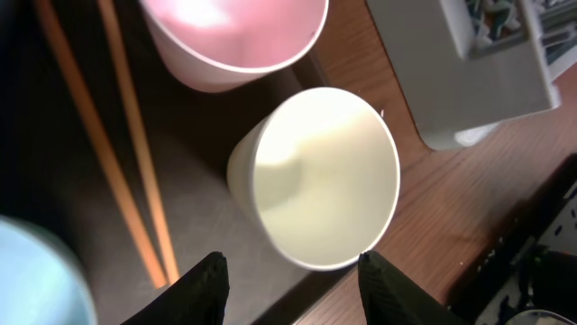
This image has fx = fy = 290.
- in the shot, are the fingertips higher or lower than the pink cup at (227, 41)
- lower
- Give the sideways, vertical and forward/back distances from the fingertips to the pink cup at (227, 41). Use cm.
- 4 cm to the left, 6 cm up and 13 cm forward
